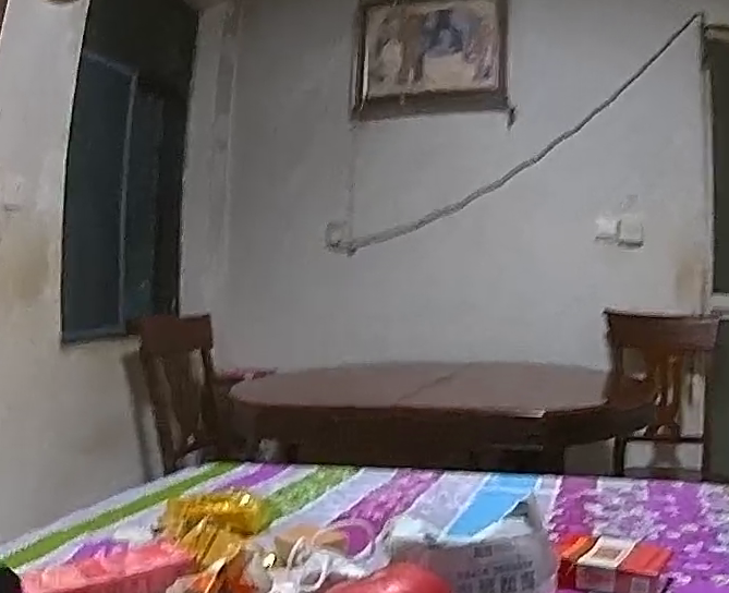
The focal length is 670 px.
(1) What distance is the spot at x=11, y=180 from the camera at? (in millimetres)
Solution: 1659
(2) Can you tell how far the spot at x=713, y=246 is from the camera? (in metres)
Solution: 2.281
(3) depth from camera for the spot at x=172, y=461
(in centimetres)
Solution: 213.3
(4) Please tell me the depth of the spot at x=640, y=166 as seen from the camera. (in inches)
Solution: 92.2
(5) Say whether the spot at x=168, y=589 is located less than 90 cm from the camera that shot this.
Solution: yes
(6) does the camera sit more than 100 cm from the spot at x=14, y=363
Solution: yes
